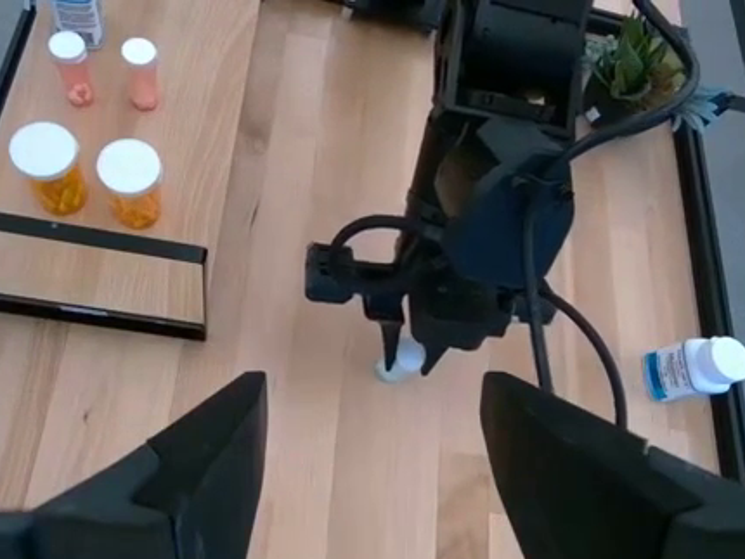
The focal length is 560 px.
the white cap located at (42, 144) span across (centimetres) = 4.4
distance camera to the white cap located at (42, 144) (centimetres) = 39.1
